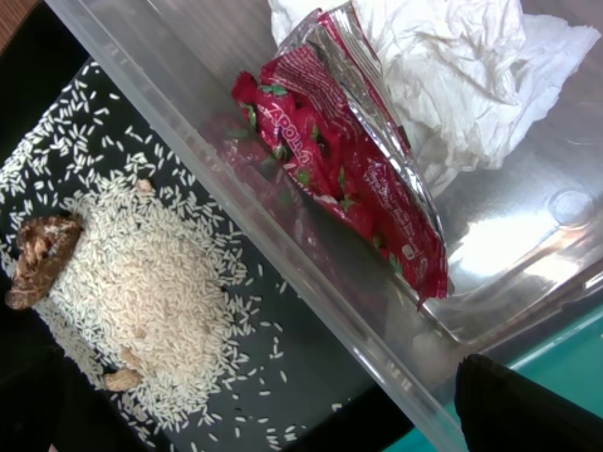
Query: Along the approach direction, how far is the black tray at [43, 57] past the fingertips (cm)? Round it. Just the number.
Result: 17
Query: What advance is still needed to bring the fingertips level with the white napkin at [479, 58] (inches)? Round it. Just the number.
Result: 4
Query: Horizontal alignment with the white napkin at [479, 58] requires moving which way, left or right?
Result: right
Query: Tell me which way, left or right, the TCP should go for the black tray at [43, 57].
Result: left
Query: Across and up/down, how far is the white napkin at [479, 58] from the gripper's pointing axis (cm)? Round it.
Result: right: 9 / up: 6
